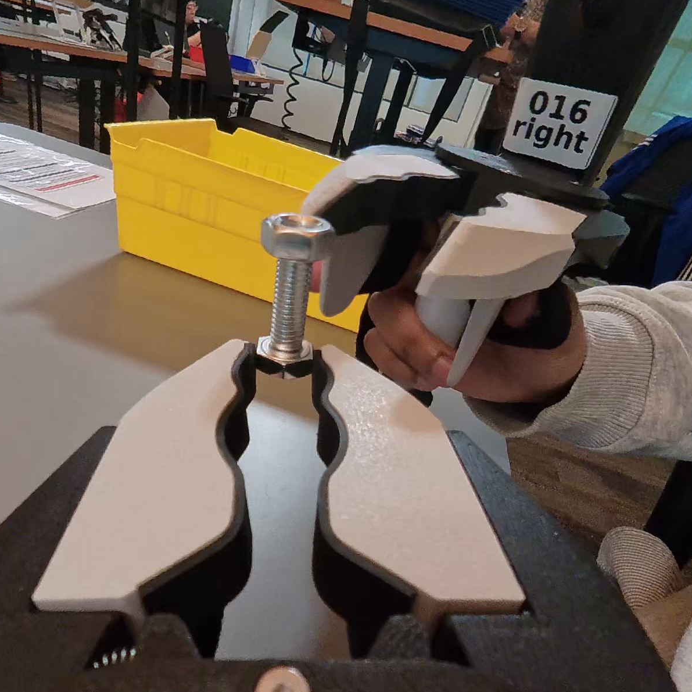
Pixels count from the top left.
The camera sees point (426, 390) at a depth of 24.3 centimeters.
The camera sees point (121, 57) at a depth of 242.6 centimeters.
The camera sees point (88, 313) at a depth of 31.9 centimeters.
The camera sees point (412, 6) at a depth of 151.9 centimeters.
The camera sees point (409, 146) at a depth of 267.3 centimeters.
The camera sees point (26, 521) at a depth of 6.7 centimeters.
